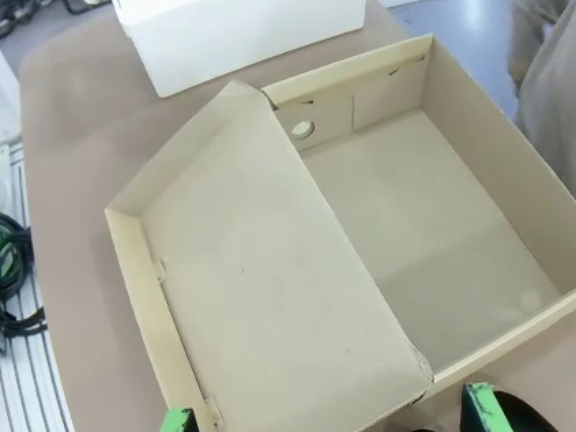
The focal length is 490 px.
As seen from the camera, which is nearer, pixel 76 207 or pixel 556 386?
pixel 556 386

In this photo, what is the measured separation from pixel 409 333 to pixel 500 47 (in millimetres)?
2172

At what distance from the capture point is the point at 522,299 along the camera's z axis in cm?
48.3

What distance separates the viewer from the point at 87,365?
491mm

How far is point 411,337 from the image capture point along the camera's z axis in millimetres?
476

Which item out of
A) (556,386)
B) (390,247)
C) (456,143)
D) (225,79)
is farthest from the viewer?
(225,79)

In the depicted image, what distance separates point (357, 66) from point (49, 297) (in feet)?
1.44

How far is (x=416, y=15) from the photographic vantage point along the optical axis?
2354 mm

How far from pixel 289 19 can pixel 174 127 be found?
0.710 feet

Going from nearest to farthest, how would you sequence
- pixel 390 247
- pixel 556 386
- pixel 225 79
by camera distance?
pixel 556 386, pixel 390 247, pixel 225 79

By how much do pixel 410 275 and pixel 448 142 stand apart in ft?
0.63

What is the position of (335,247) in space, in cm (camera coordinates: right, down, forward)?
(3.9, 2.6, 40.8)

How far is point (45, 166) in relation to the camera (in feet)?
2.10

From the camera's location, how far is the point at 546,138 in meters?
0.61

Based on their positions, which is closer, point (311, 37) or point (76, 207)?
point (76, 207)

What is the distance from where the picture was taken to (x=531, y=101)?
63.3 centimetres

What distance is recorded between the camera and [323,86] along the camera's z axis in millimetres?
524

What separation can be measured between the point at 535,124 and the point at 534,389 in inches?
14.88

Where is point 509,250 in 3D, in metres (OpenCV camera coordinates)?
(0.247, 0.036, 0.514)

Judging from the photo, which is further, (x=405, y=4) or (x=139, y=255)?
(x=405, y=4)

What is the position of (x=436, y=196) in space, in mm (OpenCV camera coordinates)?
(172, -23, 558)

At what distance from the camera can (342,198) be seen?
0.57 metres

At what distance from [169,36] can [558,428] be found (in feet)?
2.08
